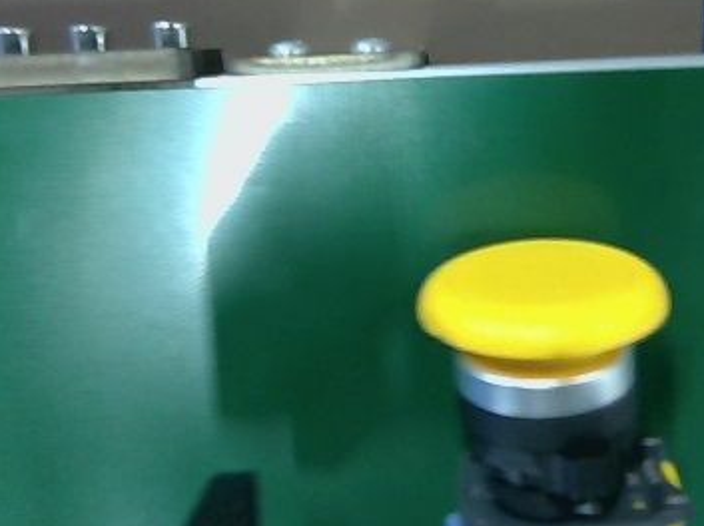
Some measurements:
Q: Lateral shift needed to align the end effector with the yellow button @ (535, 299)?
A: 0.2 centimetres right, more or less.
Q: From this vantage point, how far off is the yellow button @ (535, 299)?
A: 15.0 centimetres or so.
